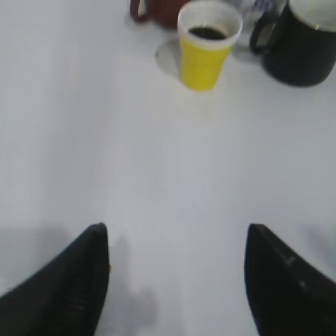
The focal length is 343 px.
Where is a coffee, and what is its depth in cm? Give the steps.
Pixel: (208, 31)
Endpoints: (189, 29), (225, 36)
Size in pixels = √((225 - 189)² + (36 - 29)²) = 37 px
True size ≈ 4.3 cm
Distance from the camera = focal length · true size / size in pixels = 343 · 4.3 / 37 = 39.9 cm
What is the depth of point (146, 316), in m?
0.284
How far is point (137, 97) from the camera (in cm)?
41.6
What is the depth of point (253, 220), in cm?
33.9
